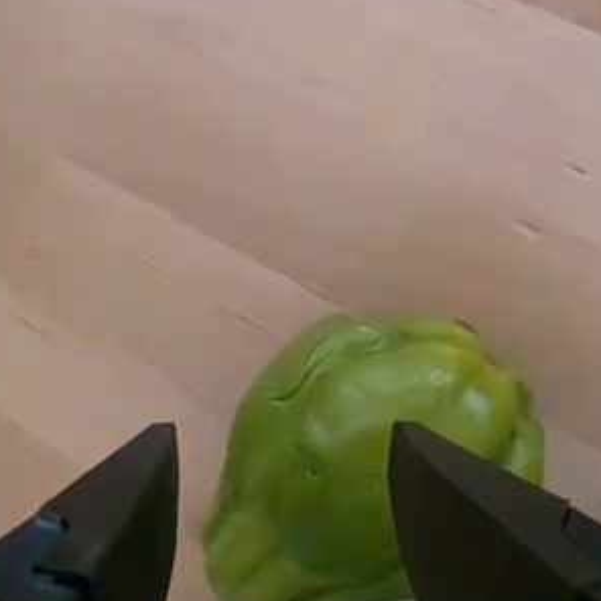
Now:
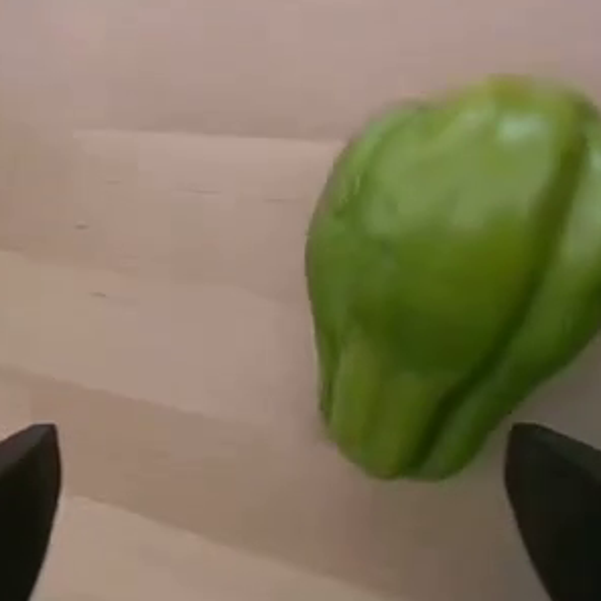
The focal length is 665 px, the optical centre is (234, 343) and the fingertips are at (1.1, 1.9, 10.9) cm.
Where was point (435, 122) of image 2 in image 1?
[403, 362]
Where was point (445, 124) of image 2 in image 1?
[411, 372]
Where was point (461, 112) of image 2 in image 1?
[428, 367]
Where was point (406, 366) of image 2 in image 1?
[293, 555]
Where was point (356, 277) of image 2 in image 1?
[279, 464]
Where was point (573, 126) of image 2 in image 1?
[509, 425]
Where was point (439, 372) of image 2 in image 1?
[318, 574]
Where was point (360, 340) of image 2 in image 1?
[262, 514]
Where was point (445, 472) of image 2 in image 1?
out of view
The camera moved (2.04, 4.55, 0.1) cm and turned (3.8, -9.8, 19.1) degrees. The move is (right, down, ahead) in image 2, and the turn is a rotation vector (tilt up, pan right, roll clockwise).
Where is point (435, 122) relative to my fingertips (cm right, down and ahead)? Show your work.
Match in image 1: (403, 362)
Lens distortion: small
With the camera's turn undone = (403, 362) rotated by (-3.8, 9.8, -19.1) degrees = (533, 328)
Parallax in y = 328 - 122 = 206 px
Pixels from centre = 328 - 343 = -15 px
Depth = (focal length * move down - pixels from centre * move ahead) / parallax = (665 * 4.55 - (-15) * 0.1) / 206 = (3025.75 - (-1.5)) / 206 = 3027.25 / 206 = 14.7 cm
Right of the camera = (x - centre x) * depth / focal length = (435 - 234) * 14.7 / 665 = 4.4 cm
Down from the camera = (y - centre y) * depth / focal length = (122 - 343) * 14.7 / 665 = -4.9 cm
Offset = (right, down, depth) - fingertips = (4.4, -4.9, 14.7) - (1.1, 1.9, 10.9) = (3.3, -6.8, 3.8) cm
Is that point where the fingertips would close? no
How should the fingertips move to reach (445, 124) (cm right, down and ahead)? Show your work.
Match in image 1: (411, 372)
Lens distortion: small
With the camera's turn undone = (411, 372) rotated by (-3.8, 9.8, -19.1) degrees = (546, 336)
Parallax in y = 336 - 124 = 212 px
Pixels from centre = 336 - 343 = -7 px
Depth = (focal length * move down - pixels from centre * move ahead) / parallax = (665 * 4.55 - (-7) * 0.1) / 212 = (3025.75 - (-0.7)) / 212 = 3026.45 / 212 = 14.3 cm
Right of the camera = (x - centre x) * depth / focal length = (445 - 234) * 14.3 / 665 = 4.5 cm
Down from the camera = (y - centre y) * depth / focal length = (124 - 343) * 14.3 / 665 = -4.7 cm
Offset = (right, down, depth) - fingertips = (4.5, -4.7, 14.3) - (1.1, 1.9, 10.9) = (3.4, -6.6, 3.4) cm
Is that point where the fingertips would close? no
